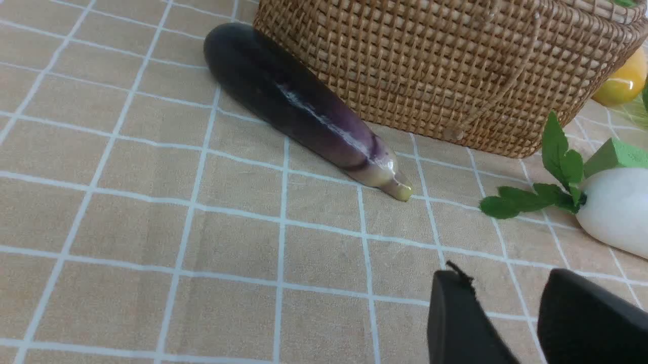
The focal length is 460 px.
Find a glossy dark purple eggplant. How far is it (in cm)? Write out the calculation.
Location: (298, 109)
Edge pixels: (207, 36), (399, 179)
Apparent size = √((399 - 207)² + (179 - 36)²) = 239 px
Real size ≈ 15.7 cm
Depth = focal length · real size / apparent size = 460 · 15.7 / 239 = 30.2 cm
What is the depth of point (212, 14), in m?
0.383
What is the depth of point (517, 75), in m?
0.295
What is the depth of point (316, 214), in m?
0.267
